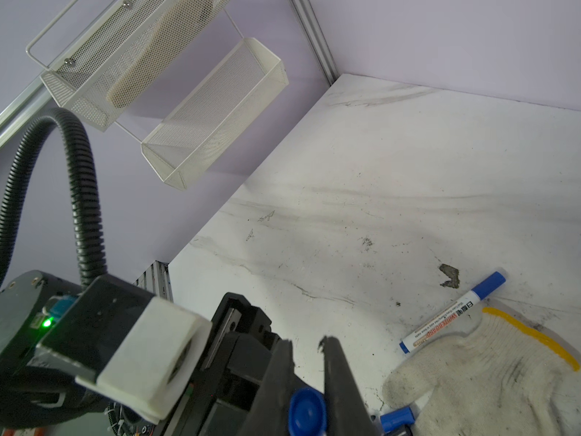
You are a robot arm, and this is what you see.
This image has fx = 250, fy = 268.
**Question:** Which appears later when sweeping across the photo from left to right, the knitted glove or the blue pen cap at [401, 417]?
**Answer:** The knitted glove.

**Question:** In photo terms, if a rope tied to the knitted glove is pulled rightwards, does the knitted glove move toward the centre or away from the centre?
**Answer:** Away from the centre.

